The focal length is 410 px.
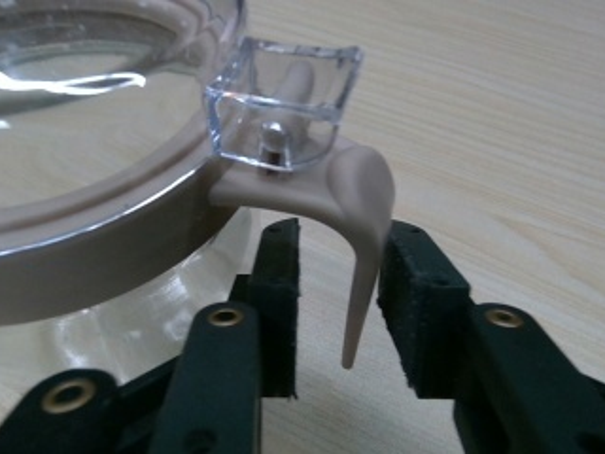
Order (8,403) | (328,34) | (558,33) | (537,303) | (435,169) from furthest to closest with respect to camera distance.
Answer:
(558,33) > (328,34) > (435,169) > (537,303) > (8,403)

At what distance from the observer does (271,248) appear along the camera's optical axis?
8.9 centimetres

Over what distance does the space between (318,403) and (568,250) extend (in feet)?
0.422

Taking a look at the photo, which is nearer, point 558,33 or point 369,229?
point 369,229

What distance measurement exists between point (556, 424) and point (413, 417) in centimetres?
9.2

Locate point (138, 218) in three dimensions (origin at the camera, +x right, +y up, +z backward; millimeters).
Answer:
(-31, 2, -78)

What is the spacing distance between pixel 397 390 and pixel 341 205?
85 mm

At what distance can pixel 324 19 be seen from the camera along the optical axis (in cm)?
28.8

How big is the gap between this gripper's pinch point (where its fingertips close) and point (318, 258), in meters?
0.054

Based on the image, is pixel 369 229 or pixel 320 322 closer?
pixel 369 229

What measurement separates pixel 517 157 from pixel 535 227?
4.7cm

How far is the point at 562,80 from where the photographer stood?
26.3 cm

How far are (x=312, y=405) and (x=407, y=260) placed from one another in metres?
0.074

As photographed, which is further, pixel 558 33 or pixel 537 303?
pixel 558 33

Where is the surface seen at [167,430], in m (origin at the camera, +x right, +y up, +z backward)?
(-0.016, -0.024, -0.047)

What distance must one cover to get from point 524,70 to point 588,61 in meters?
0.056

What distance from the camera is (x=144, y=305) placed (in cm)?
14.3

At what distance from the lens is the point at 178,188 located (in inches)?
3.16

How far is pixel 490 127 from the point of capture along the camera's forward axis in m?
0.226

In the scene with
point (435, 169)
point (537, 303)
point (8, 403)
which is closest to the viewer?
point (8, 403)

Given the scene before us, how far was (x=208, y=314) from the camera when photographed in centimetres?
7.0

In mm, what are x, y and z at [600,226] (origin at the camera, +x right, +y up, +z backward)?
(138, 0, -188)

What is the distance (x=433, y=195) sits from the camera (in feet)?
0.630

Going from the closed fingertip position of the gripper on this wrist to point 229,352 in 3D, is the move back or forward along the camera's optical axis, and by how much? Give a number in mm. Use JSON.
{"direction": "back", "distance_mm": 52}

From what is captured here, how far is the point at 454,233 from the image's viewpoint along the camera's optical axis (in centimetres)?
17.9

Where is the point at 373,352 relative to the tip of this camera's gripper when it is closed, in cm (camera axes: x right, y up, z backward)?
(1.6, -3.8, -3.2)

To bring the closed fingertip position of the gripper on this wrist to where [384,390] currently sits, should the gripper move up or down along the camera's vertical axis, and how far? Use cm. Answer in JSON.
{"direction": "down", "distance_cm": 4.8}
